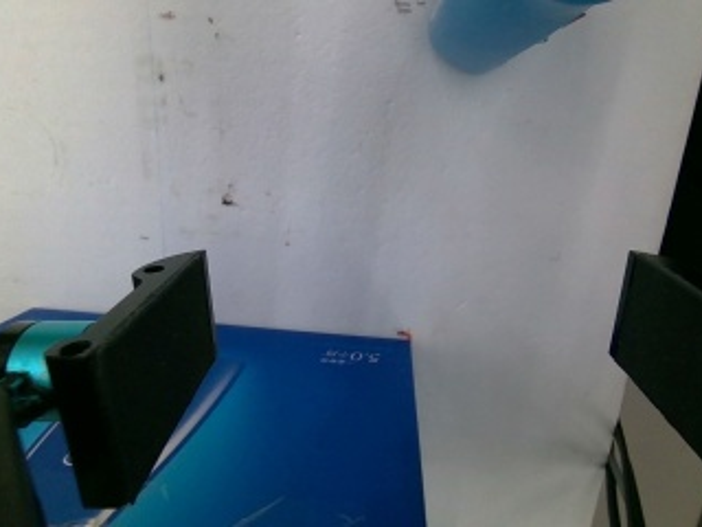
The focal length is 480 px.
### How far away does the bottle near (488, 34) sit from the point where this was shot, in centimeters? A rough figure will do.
17 centimeters

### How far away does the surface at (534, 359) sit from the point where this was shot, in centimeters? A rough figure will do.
30 centimeters

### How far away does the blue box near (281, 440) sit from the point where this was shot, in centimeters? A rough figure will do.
20 centimeters

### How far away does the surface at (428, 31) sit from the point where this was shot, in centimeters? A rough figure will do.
25 centimeters

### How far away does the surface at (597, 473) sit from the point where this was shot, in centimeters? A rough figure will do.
32 centimeters

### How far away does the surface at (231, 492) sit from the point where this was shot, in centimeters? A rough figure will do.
17 centimeters

